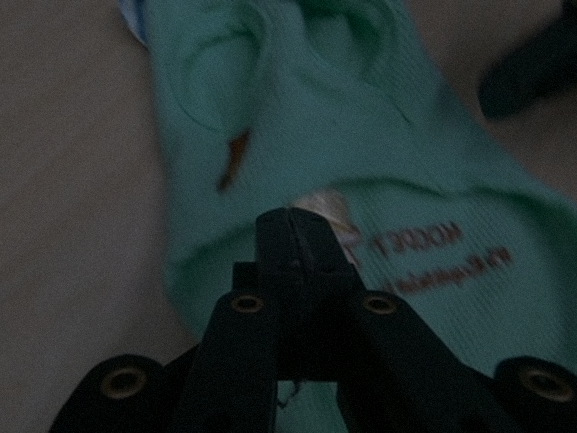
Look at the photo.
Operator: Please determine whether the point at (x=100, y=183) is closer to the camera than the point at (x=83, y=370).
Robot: no
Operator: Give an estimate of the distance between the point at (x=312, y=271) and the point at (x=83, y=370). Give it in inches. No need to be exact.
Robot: I get 4 in.
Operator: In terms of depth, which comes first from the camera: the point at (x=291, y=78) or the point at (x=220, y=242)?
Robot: The point at (x=220, y=242).
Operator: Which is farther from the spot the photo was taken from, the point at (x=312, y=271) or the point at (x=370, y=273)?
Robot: Probably the point at (x=370, y=273).
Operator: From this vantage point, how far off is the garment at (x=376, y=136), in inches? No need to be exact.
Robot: That's 7 in.
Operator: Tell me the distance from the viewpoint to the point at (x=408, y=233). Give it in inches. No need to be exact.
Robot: 7 in or so.
